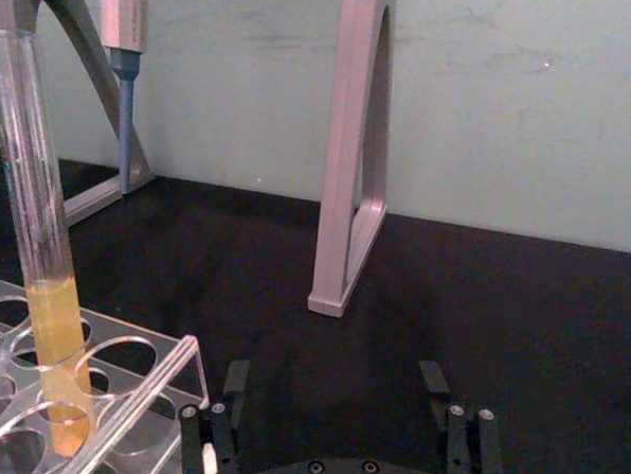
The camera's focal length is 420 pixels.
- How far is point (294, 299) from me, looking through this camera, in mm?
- 313 mm.
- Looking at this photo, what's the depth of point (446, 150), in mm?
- 393 mm.
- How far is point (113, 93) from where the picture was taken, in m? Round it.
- 0.42 m.
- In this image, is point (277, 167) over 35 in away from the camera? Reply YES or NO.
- NO.
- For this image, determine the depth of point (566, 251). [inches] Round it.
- 15 in.
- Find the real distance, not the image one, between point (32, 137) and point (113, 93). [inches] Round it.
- 12 in.
